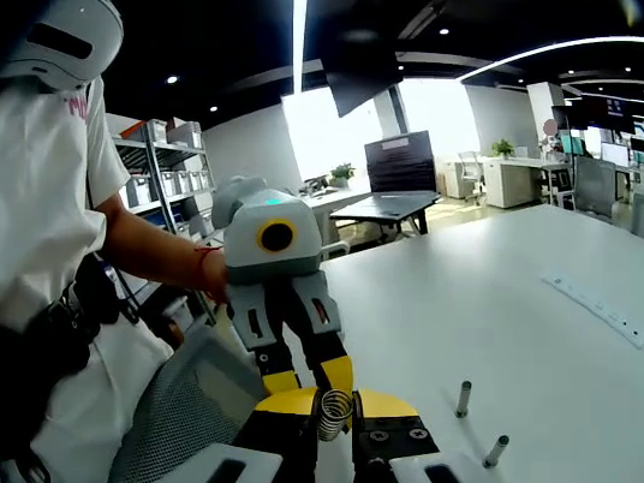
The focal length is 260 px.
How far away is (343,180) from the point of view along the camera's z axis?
3206 mm

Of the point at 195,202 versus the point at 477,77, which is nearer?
the point at 195,202

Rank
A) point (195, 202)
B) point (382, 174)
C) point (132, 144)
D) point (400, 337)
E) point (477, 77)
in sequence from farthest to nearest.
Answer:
point (477, 77)
point (195, 202)
point (132, 144)
point (382, 174)
point (400, 337)

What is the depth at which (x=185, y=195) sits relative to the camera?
226.1 cm

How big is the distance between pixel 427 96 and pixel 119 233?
5.121m

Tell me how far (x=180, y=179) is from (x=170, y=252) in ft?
7.604

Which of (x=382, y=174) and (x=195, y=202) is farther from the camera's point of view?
(x=195, y=202)

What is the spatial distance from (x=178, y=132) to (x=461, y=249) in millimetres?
2853

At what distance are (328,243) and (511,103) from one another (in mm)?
5395

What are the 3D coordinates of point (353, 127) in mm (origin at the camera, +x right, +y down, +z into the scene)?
(526, -1956, 4048)

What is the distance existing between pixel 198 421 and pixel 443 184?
16.262ft

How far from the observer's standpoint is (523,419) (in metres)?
0.170

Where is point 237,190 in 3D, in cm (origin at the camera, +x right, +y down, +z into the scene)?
(-6.7, -4.1, 19.2)

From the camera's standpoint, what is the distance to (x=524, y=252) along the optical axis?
0.523 meters

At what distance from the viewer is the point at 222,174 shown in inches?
157.65

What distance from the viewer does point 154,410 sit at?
0.189m

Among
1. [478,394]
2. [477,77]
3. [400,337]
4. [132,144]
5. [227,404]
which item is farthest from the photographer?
[477,77]

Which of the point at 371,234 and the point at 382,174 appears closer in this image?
the point at 382,174

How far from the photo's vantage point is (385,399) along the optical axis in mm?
91

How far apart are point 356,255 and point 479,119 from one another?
510.4 cm

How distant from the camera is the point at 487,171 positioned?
3.248 meters

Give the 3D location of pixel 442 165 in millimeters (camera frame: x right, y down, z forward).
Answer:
(2177, -1444, 4160)

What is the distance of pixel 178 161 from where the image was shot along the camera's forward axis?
275.8cm
